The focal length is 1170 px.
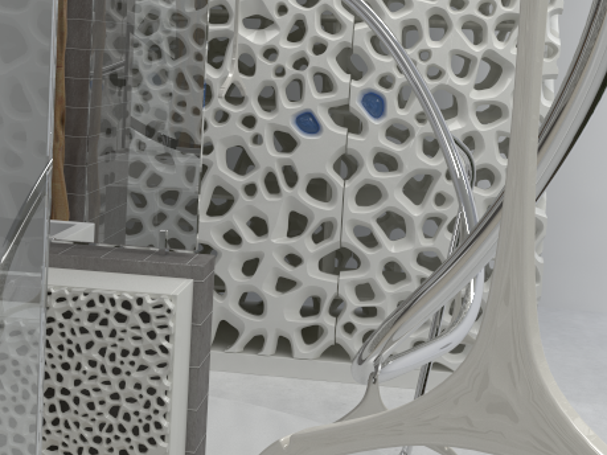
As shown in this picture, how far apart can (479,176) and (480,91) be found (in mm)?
1236

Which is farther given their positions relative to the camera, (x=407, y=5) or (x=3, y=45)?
(x=407, y=5)

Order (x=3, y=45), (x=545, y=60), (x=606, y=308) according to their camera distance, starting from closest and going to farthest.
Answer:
(x=3, y=45) < (x=545, y=60) < (x=606, y=308)

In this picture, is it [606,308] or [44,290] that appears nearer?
[44,290]

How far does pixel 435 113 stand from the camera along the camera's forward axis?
4594mm

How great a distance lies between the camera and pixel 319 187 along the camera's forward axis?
6753mm

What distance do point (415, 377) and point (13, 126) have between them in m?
4.38

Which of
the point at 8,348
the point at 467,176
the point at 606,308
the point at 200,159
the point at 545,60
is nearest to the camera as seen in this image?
the point at 8,348

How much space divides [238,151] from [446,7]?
2.81 metres

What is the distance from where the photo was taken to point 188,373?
11.8 ft

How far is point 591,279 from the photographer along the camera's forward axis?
806 cm

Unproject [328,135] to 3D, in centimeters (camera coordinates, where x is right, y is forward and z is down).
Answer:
(12, 583, -46)

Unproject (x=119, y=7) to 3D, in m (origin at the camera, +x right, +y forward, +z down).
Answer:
(-0.57, 3.59, -0.68)

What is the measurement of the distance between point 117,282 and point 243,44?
2617 mm

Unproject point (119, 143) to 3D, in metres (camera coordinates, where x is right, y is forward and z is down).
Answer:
(-0.58, 3.65, -0.26)

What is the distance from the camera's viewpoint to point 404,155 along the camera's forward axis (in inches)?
229

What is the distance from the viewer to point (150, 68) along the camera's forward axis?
142 inches

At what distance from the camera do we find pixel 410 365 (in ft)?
11.2

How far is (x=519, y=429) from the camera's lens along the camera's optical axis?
32.5 inches

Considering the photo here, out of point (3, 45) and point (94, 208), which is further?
point (94, 208)

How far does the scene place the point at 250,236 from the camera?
19.6 feet

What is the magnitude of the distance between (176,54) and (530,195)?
9.43ft

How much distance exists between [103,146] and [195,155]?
293mm
